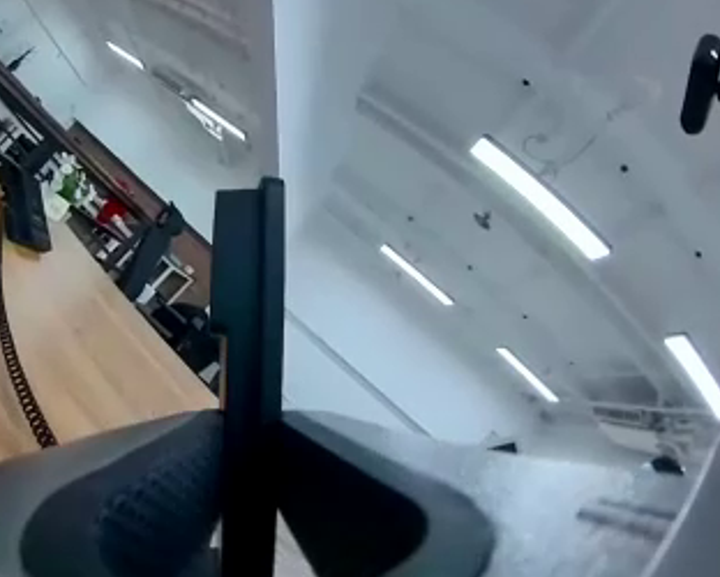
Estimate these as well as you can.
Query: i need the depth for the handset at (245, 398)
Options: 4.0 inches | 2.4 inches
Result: 4.0 inches
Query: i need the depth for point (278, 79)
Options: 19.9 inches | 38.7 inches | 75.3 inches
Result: 75.3 inches
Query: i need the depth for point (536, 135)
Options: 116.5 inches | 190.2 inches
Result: 116.5 inches
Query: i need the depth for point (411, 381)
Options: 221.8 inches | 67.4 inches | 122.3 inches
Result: 221.8 inches
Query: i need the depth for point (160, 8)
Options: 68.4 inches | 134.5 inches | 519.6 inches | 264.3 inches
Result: 134.5 inches
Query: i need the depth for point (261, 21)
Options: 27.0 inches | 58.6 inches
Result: 58.6 inches
